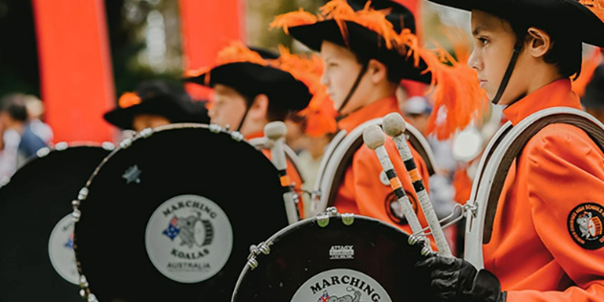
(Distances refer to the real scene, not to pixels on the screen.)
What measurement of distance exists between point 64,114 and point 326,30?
4218 millimetres

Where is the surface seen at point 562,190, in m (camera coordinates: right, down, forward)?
(0.70, 0.11, 1.79)

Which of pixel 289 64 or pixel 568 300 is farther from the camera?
pixel 289 64

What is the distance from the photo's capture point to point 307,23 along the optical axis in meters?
3.33

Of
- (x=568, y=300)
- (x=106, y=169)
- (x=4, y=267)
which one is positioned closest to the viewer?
(x=568, y=300)

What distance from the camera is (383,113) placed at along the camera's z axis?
3.23m

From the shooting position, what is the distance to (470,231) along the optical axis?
82.8 inches

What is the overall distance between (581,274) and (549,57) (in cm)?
67

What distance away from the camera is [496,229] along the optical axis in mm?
2039

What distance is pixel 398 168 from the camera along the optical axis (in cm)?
270

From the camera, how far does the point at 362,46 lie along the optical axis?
3137mm

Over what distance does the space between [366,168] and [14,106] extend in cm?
695

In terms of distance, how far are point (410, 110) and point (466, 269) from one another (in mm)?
4895

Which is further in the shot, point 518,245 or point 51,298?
point 51,298

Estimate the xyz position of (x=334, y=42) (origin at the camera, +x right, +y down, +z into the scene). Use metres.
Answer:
(0.16, -0.52, 3.22)

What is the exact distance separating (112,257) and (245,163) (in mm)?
623

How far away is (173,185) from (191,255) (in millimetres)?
282

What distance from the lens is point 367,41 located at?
3109 millimetres

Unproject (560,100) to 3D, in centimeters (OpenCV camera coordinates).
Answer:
(79, -15, 205)

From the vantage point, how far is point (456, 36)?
3.07 metres

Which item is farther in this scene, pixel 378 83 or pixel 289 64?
pixel 289 64

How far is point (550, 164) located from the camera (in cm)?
182

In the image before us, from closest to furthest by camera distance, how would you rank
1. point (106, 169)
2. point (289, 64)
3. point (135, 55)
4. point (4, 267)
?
point (106, 169), point (4, 267), point (289, 64), point (135, 55)
